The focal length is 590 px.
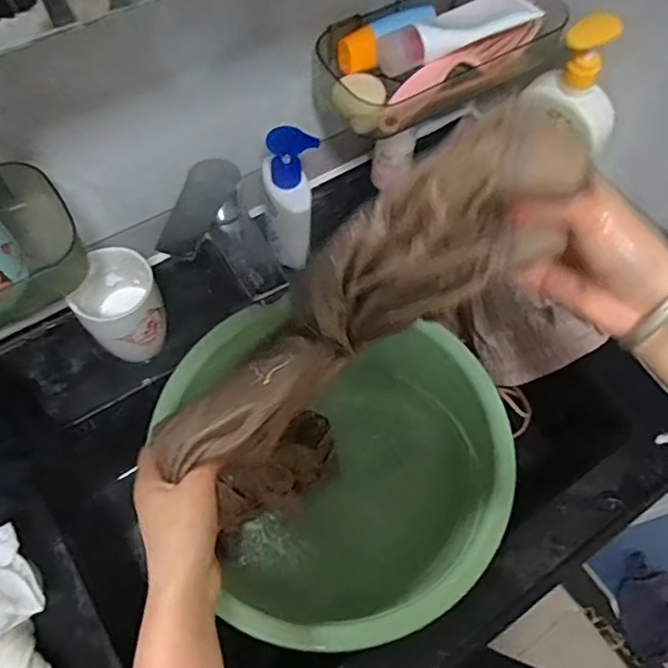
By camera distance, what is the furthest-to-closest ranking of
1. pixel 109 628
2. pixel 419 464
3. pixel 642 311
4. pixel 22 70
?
pixel 419 464, pixel 109 628, pixel 22 70, pixel 642 311

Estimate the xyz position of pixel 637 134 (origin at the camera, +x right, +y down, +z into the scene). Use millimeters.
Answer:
(309, -203, 605)

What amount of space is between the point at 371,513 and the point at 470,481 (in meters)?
0.114

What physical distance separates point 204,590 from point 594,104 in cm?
56.5

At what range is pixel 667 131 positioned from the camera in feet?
1.934

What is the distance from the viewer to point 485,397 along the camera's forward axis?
597mm

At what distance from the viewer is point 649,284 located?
1.048ft

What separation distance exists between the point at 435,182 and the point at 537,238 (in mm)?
66

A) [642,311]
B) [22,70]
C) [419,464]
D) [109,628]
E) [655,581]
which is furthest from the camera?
[655,581]

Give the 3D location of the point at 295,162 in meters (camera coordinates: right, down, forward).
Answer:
(-0.037, -0.165, 0.571)

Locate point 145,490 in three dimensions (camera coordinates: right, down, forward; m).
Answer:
(-0.130, 0.107, 0.407)

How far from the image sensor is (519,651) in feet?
4.138

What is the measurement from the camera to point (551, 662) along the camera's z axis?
124.9 centimetres

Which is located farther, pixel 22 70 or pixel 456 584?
pixel 456 584

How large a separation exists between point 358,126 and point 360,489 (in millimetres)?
380

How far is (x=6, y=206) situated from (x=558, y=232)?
429 millimetres

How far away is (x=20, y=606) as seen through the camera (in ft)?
1.500

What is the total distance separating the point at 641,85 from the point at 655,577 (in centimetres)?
114.9

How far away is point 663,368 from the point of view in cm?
33.4

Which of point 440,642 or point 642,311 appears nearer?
point 642,311

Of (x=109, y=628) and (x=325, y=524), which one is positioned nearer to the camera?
(x=109, y=628)

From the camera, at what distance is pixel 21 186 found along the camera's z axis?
0.494 m

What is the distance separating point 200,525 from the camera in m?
0.384
